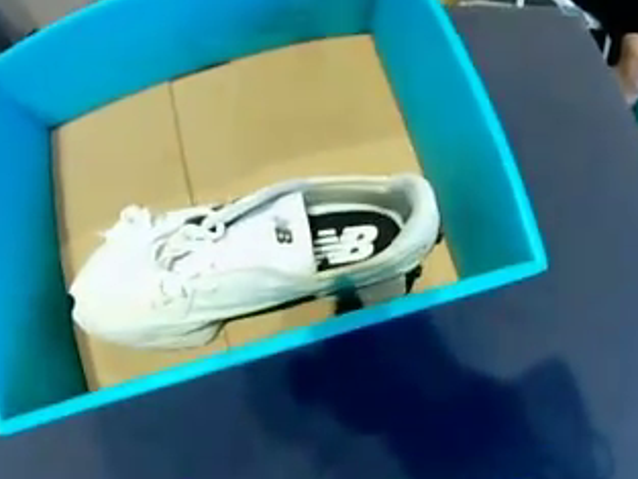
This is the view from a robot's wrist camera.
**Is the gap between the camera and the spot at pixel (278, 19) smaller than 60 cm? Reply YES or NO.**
YES

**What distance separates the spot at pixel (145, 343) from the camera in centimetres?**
31.3 cm, roughly.

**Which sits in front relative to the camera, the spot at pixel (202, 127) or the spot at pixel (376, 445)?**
Looks like the spot at pixel (376, 445).

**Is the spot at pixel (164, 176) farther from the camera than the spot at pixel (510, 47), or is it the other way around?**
The more distant is the spot at pixel (510, 47).

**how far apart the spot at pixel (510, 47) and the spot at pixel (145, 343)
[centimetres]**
I'd say 49.7 cm.

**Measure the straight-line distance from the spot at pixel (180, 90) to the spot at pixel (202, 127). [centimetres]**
About 5.4 cm, straight-line.

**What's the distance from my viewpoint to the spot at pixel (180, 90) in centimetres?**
The depth is 40.8 cm.

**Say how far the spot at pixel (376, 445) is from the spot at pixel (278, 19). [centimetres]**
Straight line: 40.4 cm.

